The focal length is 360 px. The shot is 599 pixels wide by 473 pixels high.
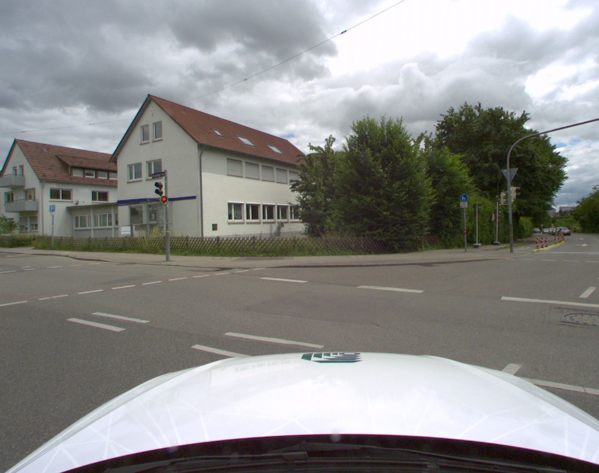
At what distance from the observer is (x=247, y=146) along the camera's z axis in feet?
96.7

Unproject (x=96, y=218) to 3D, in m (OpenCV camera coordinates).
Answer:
(-20.42, -1.88, 38.30)

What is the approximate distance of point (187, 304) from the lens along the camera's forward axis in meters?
7.27

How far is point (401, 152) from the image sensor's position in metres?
18.1

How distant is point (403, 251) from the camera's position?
18756 mm

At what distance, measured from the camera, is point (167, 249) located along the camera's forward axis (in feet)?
60.2

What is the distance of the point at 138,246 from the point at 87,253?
3.36 m

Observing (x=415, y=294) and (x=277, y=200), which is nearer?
(x=415, y=294)

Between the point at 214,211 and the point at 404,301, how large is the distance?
20.8 metres

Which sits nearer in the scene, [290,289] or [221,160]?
[290,289]

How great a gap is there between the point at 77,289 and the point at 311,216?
19.1 m

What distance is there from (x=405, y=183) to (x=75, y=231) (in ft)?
122

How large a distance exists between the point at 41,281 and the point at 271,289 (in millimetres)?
7367

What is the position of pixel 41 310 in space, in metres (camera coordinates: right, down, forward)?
(-4.79, 1.36, 7.22)

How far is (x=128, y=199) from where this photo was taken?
2532cm

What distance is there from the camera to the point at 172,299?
775cm

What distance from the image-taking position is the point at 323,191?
2629 centimetres

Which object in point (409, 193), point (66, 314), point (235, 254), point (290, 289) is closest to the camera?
point (66, 314)

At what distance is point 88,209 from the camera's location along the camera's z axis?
39.1m

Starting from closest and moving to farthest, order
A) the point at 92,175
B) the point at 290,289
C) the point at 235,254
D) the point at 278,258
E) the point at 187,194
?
the point at 290,289
the point at 278,258
the point at 235,254
the point at 187,194
the point at 92,175

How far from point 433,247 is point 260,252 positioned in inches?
430

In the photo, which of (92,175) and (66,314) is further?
(92,175)

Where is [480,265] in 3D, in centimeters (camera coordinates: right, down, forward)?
(618, 97, 1185)
